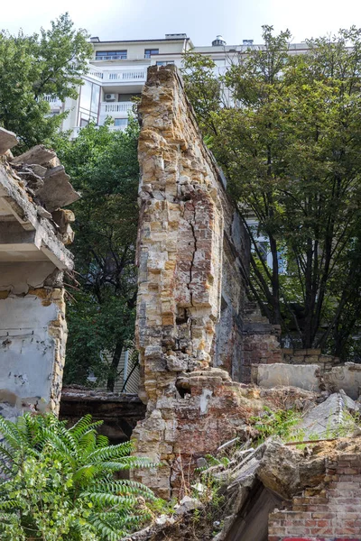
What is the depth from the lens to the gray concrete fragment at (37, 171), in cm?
1183.6
